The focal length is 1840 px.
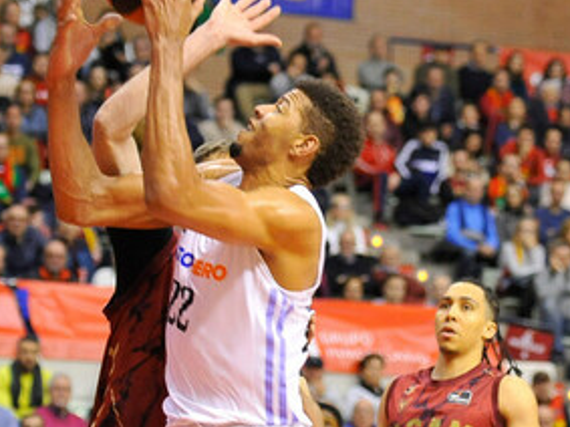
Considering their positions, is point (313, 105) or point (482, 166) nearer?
point (313, 105)

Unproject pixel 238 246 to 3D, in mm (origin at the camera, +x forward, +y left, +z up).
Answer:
(5521, 139, -100)

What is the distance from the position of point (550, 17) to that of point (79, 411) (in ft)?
41.2

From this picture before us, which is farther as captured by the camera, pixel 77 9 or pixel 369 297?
pixel 369 297

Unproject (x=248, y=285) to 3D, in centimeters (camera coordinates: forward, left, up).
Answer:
(552, 11, -21)

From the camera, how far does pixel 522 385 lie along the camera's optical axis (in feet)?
25.0

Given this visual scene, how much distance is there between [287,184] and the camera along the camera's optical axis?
5642mm

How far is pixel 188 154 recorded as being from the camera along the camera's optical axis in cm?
515

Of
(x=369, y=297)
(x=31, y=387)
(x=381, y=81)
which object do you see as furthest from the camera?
(x=381, y=81)

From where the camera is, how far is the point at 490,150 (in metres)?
20.4

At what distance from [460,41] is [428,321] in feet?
28.6

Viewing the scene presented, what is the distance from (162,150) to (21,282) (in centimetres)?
1054

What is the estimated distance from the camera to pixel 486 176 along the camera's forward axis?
19497mm

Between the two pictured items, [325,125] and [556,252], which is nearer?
[325,125]

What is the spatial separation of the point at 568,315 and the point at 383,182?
2736 mm

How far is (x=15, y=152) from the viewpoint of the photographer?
17.3 meters

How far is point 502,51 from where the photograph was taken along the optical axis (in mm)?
22610

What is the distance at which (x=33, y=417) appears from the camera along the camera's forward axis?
1328 centimetres

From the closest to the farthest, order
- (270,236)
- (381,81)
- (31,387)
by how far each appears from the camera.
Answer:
(270,236), (31,387), (381,81)

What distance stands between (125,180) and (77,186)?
165mm

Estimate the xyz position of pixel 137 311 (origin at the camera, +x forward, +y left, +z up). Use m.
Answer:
(5.91, 0.47, -0.31)

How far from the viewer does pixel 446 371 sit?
7856mm

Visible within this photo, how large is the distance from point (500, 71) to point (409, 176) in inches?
98.0
